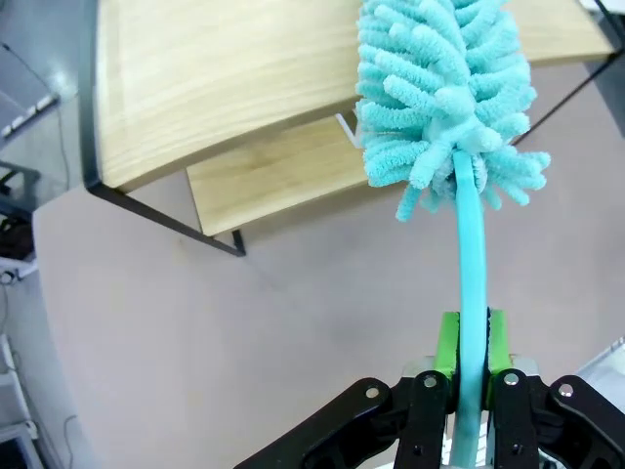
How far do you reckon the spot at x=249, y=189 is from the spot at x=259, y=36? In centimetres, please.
Around 18.7 centimetres.

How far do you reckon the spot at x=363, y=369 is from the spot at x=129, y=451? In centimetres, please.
Around 37.7 centimetres.

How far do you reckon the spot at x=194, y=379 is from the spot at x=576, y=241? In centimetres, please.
Around 64.1 centimetres.

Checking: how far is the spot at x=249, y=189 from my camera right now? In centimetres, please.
Around 36.0 centimetres.

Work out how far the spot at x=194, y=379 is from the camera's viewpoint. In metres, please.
0.451 metres from the camera.

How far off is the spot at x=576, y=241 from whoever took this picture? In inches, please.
The spot at x=576, y=241 sits about 19.2 inches away.

